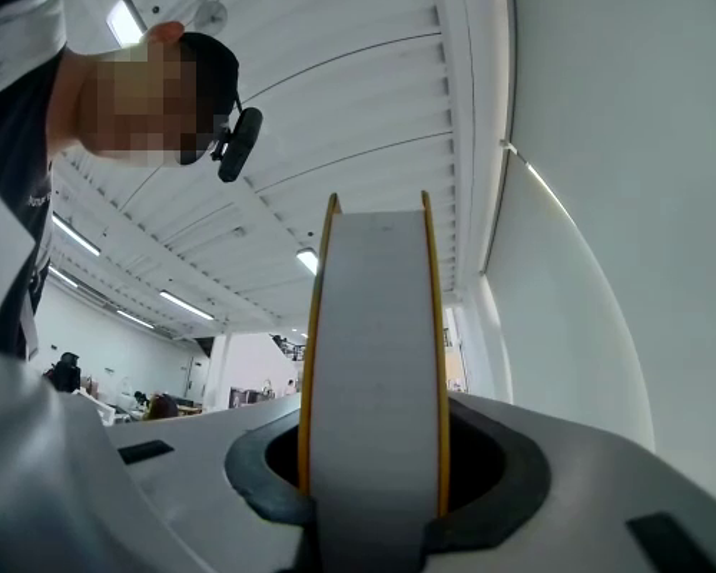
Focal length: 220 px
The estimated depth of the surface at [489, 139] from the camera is 1.12 m.
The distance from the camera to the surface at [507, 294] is 1.75 m.
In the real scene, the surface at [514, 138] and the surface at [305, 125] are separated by 1.43 m, point to point.
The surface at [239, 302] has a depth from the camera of 3.88 m.
